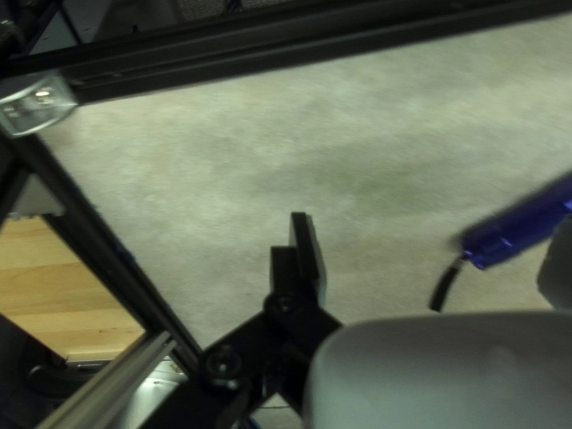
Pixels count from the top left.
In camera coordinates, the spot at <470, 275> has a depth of 319 mm.
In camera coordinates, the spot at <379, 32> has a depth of 178 mm.
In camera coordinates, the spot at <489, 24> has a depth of 177 mm.
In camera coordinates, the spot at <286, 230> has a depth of 275 mm.
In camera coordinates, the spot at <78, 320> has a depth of 373 mm.
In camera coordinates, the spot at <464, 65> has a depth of 191 mm.
